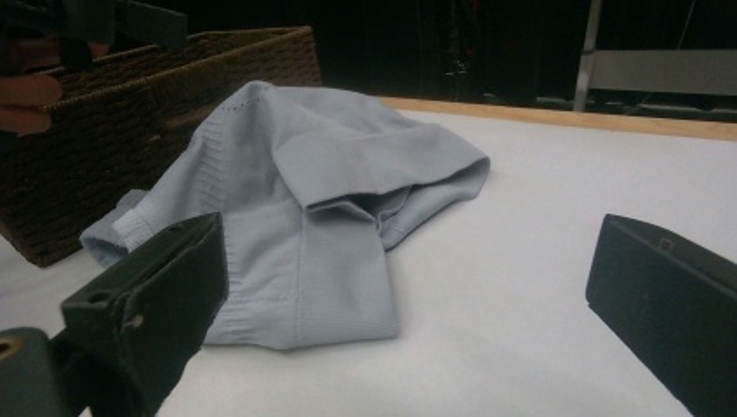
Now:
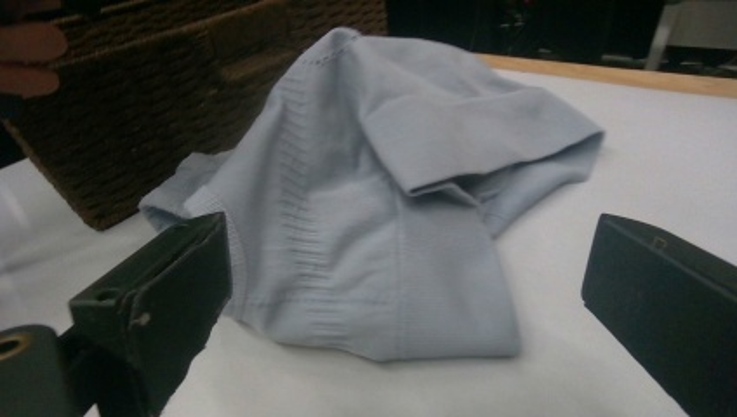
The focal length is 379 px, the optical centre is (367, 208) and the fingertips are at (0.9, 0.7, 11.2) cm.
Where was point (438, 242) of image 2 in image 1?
[335, 249]
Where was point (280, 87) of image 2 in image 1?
[201, 129]
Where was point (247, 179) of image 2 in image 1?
[169, 203]
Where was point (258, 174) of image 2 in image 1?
[178, 199]
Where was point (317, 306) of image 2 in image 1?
[229, 307]
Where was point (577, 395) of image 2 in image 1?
[441, 362]
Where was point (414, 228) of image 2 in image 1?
[315, 239]
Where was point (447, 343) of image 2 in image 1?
[336, 328]
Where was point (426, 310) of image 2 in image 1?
[319, 302]
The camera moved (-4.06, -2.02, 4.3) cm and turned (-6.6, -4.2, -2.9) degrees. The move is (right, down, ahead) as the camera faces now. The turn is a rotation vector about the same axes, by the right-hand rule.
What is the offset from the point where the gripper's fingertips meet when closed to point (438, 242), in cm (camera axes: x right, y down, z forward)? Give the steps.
Match in image 1: (335, 249)
Lens distortion: small
Without the rotation = (335, 249) rotated by (6.6, 4.2, 2.9) degrees = (362, 204)
Shift in x = 362 - 438 = -76 px
Pixels from centre = 362 - 367 = -5 px
Depth = (focal length * move right - pixels from centre * move ahead) / shift = (379 * (-4.06) - (-5) * 4.3) / (-76) = (-1538.74 - (-21.5)) / (-76) = -1517.24 / (-76) = 20.0 cm
Right of the camera = (x - centre x) * depth / focal length = (438 - 367) * 20.0 / 379 = 3.7 cm
Down from the camera = (y - centre y) * depth / focal length = (242 - 208) * 20.0 / 379 = 1.8 cm
From the fingertips = (right, down, depth) - fingertips = (3.7, 1.8, 20.0) - (0.9, 0.7, 11.2) = (2.8, 1.1, 8.8) cm
Between the fingers? no
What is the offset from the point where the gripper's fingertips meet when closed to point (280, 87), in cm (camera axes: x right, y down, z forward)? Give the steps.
Match in image 1: (201, 129)
Lens distortion: small
Without the rotation = (201, 129) rotated by (6.6, 4.2, 2.9) degrees = (234, 77)
Shift in x = 234 - 280 = -46 px
Pixels from centre = 234 - 367 = -133 px
Depth = (focal length * move right - pixels from centre * move ahead) / shift = (379 * (-4.06) - (-133) * 4.3) / (-46) = (-1538.74 - (-571.9)) / (-46) = -966.84 / (-46) = 21.0 cm
Right of the camera = (x - centre x) * depth / focal length = (280 - 367) * 21.0 / 379 = -4.8 cm
Down from the camera = (y - centre y) * depth / focal length = (87 - 208) * 21.0 / 379 = -6.7 cm
From the fingertips = (right, down, depth) - fingertips = (-4.8, -6.7, 21.0) - (0.9, 0.7, 11.2) = (-5.7, -7.4, 9.8) cm
Between the fingers? no
